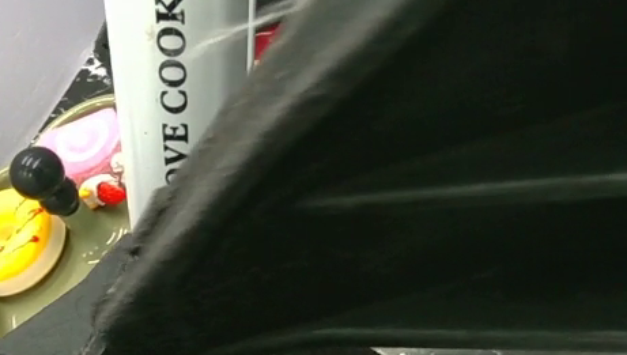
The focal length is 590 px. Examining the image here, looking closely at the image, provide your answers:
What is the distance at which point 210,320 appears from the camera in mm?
67

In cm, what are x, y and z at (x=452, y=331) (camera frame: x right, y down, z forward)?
(1.5, 1.7, 7.0)

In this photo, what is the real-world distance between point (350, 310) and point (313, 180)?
20 mm

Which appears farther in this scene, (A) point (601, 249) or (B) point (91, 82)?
(B) point (91, 82)

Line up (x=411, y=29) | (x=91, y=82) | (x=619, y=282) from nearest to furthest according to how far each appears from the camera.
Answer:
(x=411, y=29) → (x=619, y=282) → (x=91, y=82)

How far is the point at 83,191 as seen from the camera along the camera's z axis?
1.098ft

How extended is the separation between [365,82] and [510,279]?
0.108 ft

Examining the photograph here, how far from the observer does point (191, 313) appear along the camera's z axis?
6.6 cm

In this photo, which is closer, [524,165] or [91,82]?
[524,165]

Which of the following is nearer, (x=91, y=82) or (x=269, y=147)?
(x=269, y=147)

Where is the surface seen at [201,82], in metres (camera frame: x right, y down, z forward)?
(-0.017, -0.015, 0.089)

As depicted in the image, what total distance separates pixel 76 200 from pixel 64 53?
566mm

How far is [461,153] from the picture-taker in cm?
6.0

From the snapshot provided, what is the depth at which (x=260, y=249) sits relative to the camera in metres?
0.061

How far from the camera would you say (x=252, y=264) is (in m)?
0.063

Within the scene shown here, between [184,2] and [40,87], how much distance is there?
785 millimetres

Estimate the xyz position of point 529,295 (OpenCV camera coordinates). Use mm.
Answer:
(23, 13, 70)

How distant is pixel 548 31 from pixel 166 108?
0.185 ft

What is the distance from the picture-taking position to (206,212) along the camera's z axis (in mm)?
58

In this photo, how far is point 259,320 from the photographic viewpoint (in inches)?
2.71

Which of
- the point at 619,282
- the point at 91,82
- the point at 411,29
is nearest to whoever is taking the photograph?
the point at 411,29

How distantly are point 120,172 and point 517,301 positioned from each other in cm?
30.7

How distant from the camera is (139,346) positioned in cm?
6.8
